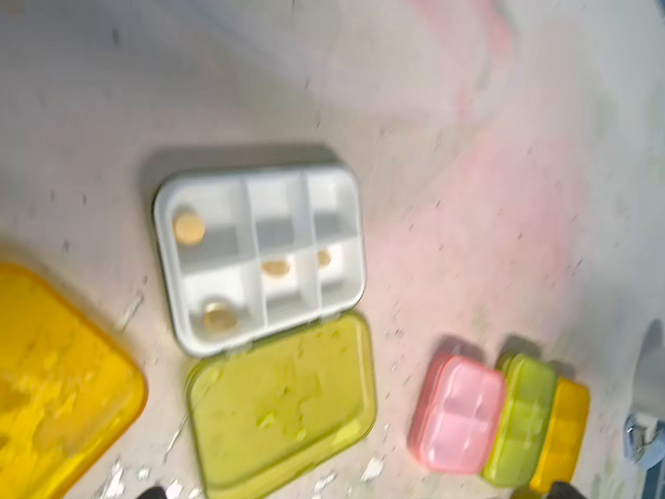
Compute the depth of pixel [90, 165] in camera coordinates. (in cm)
approx. 15.2 centimeters
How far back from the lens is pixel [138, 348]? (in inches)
approx. 6.6 inches
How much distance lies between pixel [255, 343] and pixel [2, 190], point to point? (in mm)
approx. 109 millimeters
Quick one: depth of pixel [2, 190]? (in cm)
approx. 14.0 centimeters
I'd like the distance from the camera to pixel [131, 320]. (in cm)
approx. 16.4 centimeters
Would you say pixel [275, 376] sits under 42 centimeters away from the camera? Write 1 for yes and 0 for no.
1
